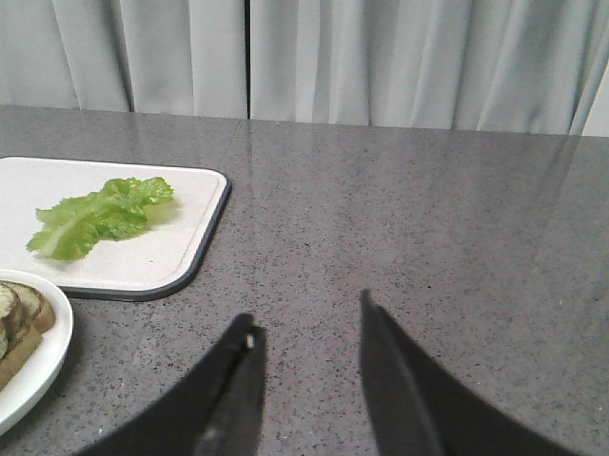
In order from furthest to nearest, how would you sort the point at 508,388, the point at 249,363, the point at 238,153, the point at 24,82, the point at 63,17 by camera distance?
the point at 24,82 > the point at 63,17 > the point at 238,153 > the point at 508,388 > the point at 249,363

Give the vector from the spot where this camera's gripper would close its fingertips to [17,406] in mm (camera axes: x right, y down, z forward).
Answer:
(-176, 84, 172)

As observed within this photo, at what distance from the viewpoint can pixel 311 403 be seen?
1.054ft

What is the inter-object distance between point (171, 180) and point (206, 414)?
0.53m

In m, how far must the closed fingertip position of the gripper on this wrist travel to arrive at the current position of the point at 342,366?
0.25

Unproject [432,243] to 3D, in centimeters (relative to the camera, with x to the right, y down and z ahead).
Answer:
(13.7, 2.8, 49.1)

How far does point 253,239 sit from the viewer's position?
0.48 m

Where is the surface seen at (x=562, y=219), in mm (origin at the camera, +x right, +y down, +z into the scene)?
(301, 3, 544)

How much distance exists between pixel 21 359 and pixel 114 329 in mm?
64

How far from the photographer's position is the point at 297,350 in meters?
0.36

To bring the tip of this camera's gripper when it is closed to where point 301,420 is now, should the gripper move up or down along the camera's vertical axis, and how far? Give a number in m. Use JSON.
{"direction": "down", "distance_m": 0.102}

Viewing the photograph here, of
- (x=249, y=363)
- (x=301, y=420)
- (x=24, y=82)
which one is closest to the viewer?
(x=249, y=363)

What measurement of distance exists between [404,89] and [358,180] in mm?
226

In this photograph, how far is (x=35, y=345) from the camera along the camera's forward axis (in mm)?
342

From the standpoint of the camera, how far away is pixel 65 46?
0.73 meters

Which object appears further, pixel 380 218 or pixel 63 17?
pixel 63 17

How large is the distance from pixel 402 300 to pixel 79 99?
0.64 m

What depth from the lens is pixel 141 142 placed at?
0.68 metres

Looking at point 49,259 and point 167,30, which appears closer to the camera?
point 49,259

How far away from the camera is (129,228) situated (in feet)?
1.55

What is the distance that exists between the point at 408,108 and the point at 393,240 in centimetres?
34.2

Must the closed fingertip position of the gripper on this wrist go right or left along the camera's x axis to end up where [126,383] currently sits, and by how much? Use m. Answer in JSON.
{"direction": "left", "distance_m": 0.125}

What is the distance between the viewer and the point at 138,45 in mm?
735

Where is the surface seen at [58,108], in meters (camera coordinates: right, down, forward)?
(-0.398, -0.177, 0.773)

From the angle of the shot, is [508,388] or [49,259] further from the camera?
[49,259]

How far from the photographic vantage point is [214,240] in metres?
0.48

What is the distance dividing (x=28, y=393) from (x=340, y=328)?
0.22 m
